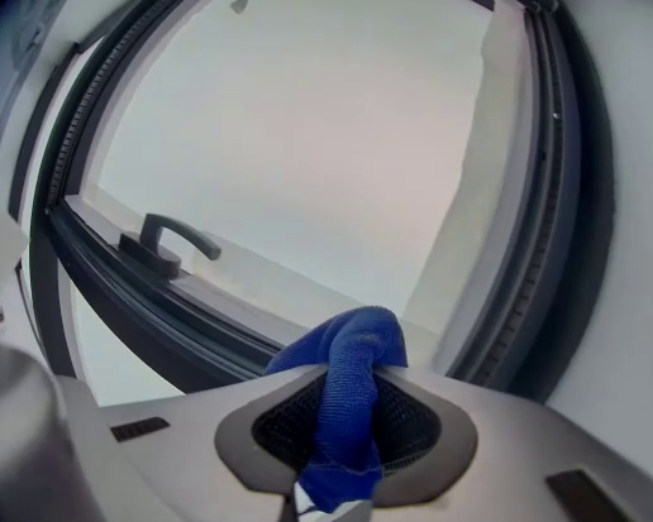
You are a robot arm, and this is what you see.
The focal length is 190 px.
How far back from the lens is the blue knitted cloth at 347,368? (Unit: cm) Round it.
Close to 9 cm.
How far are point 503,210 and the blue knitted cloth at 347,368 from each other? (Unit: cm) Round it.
About 23 cm.
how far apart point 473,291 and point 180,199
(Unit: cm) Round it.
I get 37 cm.
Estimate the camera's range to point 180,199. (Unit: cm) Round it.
Close to 22 cm.
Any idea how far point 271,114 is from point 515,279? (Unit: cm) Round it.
Roughly 31 cm.
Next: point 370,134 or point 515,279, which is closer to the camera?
Point 515,279 is closer.
